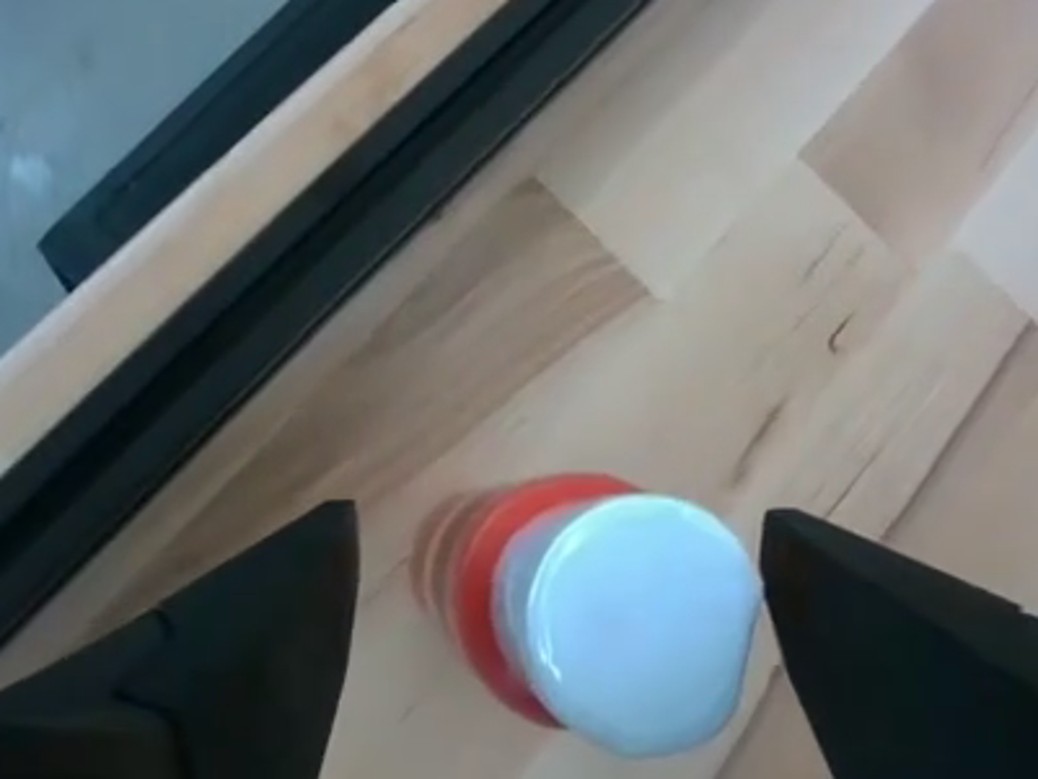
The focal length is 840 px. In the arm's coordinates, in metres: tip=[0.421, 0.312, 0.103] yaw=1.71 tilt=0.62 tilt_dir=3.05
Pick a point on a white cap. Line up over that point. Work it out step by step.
White cap: pixel (609, 625)
Spot straight below the gripper: (563, 539)
Error right in the picture ~ -0.002 m
Error up in the picture ~ -0.011 m
Picture right, in the arm's axes = (cos(yaw), sin(yaw)) = (cos(1.71), sin(1.71)) = (-0.139, 0.990)
Picture up, in the arm's axes = (-sin(yaw), cos(yaw)) = (-0.990, -0.139)
Move = error right * picture right + error up * picture up = -0.002 * (-0.139, 0.990) + (-0.011) * (-0.990, -0.139) = (0.011, 0.000) m
Goal = tip + move = (0.421, 0.312) + (0.011, 0.000) = (0.432, 0.312) m
Distance to move = sqrt(0.011**2 + 0.000**2) = 0.011 m
Lined up already (within 0.02 m)? 0.011 < 0.02, so yes
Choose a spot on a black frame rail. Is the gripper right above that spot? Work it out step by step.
Black frame rail: pixel (298, 309)
Spot straight below the gripper: (563, 539)
Error right in the picture ~ -0.039 m
Error up in the picture ~ 0.050 m
Picture right, in the arm's axes = (cos(yaw), sin(yaw)) = (cos(1.71), sin(1.71)) = (-0.139, 0.990)
Picture up, in the arm's axes = (-sin(yaw), cos(yaw)) = (-0.990, -0.139)
Move = error right * picture right + error up * picture up = -0.039 * (-0.139, 0.990) + 0.050 * (-0.990, -0.139) = (-0.044, -0.046) m
Goal = tip + move = (0.421, 0.312) + (-0.044, -0.046) = (0.377, 0.266) m
Distance to move = sqrt((-0.044)**2 + (-0.046)**2) = 0.064 m
Lined up (within 0.02 m)? 0.064 >= 0.02, so no
